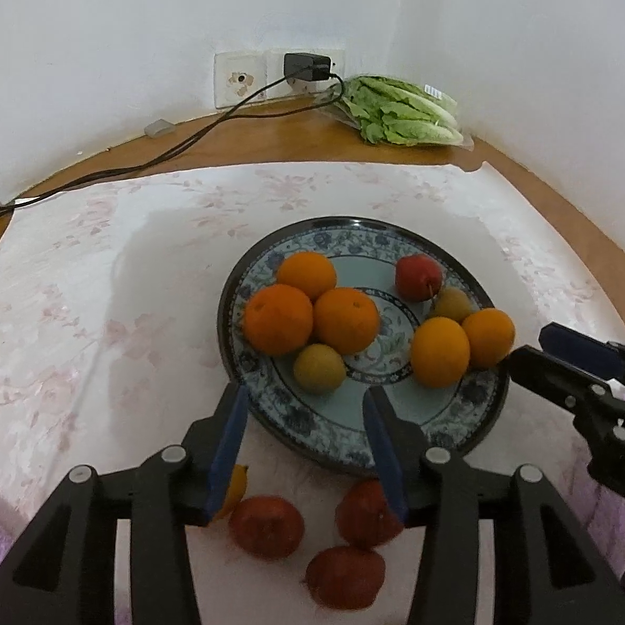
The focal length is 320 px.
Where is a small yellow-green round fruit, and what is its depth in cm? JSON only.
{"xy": [317, 369], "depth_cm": 14.8}
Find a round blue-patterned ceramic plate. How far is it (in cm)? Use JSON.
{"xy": [323, 429], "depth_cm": 14.5}
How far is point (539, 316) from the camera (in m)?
0.22
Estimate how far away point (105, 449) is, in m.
0.13
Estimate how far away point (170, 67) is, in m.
0.30
